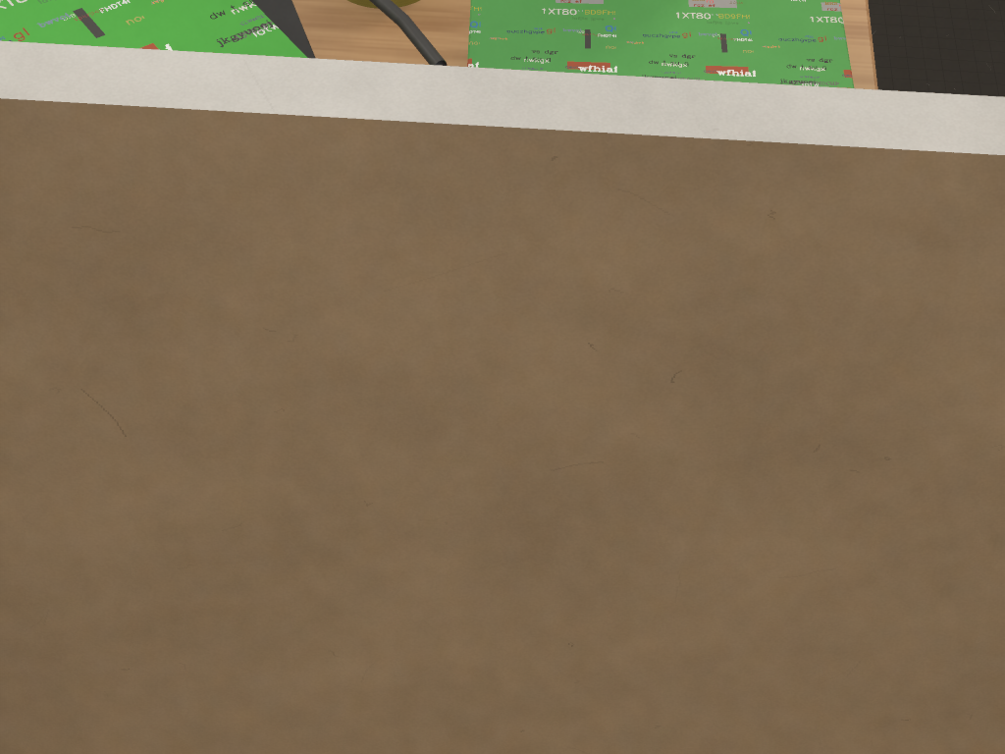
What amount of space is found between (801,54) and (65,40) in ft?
1.122

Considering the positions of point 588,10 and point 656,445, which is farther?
point 588,10

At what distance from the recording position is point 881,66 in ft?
8.029

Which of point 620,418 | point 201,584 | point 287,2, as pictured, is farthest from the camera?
point 287,2

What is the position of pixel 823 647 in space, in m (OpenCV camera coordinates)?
(0.096, 0.081, 0.551)

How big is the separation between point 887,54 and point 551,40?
5.508ft

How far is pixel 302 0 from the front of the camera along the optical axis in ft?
3.236

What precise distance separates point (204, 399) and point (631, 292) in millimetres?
119

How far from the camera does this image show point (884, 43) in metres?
2.479

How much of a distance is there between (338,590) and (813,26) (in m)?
0.463

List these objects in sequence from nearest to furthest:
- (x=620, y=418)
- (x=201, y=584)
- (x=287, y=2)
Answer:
(x=620, y=418) → (x=201, y=584) → (x=287, y=2)

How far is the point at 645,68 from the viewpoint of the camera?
2.850 ft

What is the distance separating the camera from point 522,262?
0.438 meters

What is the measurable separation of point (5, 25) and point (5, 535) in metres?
0.378

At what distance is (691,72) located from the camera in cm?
86.8

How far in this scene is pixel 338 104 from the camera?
0.411 meters

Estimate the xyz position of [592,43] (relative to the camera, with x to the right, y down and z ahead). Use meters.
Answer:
(0.043, -0.159, 0.880)

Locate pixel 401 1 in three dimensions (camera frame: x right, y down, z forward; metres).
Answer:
(-0.053, -0.199, 0.982)

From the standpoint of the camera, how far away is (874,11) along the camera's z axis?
8.287 feet

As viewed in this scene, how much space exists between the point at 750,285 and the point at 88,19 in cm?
49.6

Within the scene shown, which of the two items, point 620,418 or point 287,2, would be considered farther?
point 287,2

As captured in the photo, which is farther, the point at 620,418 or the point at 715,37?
the point at 715,37

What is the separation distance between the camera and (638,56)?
2.869ft
